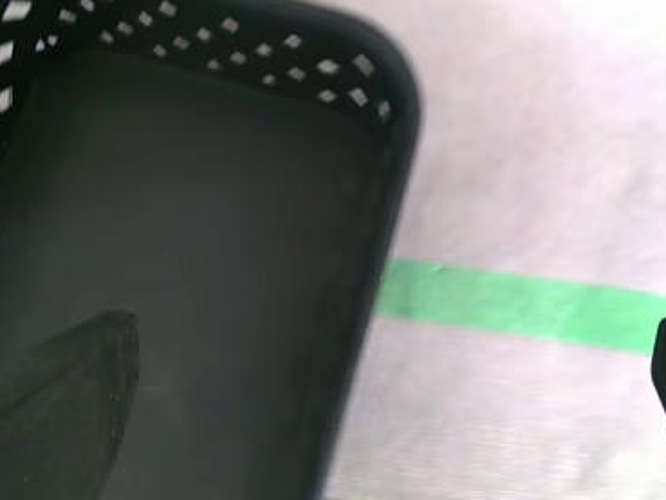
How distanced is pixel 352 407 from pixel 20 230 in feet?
0.399

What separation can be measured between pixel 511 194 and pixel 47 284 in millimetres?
153

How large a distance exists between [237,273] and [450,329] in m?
0.070

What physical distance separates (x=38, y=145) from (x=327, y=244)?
0.334ft

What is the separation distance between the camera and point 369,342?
0.223 meters

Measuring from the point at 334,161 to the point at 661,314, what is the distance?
0.116 meters

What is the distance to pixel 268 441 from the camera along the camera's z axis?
0.714ft

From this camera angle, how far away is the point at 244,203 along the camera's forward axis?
0.228 m

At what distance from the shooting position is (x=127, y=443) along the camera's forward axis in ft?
0.715

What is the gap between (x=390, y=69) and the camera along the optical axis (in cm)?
17.7

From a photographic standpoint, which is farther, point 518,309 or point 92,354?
point 518,309

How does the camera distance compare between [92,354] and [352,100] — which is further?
[352,100]

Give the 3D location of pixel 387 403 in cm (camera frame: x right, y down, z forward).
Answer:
(1.7, 4.8, 22.1)

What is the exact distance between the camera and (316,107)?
0.231m

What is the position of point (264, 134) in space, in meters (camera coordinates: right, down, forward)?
(-0.023, -0.039, 0.230)

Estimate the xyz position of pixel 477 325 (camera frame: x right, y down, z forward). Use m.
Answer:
(0.046, 0.024, 0.224)

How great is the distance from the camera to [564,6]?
0.236 m

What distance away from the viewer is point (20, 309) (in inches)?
8.81

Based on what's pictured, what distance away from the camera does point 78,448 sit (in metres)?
0.087

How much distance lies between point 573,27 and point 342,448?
0.160 meters
